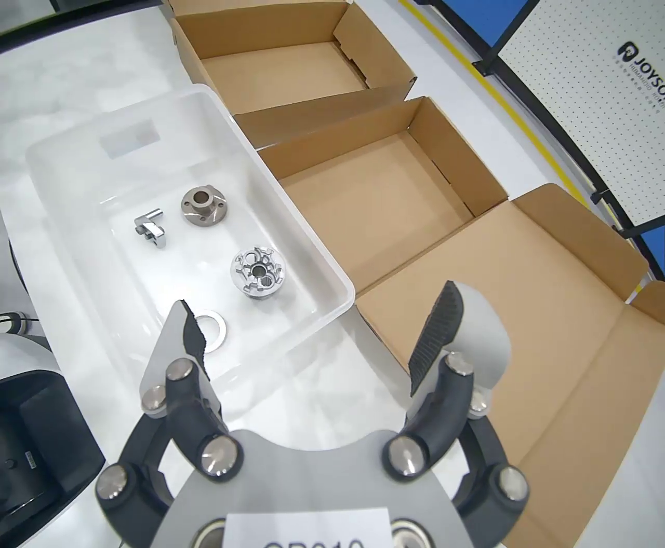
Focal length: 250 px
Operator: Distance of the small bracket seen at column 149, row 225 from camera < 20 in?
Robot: Yes
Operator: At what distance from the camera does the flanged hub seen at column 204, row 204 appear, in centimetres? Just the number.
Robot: 30.1
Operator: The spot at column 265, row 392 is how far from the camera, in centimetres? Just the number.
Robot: 27.6
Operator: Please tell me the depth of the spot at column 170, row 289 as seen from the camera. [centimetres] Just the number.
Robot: 28.7
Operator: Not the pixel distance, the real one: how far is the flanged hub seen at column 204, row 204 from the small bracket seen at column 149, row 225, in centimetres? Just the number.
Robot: 6.6
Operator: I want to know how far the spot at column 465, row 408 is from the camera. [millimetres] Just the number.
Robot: 68
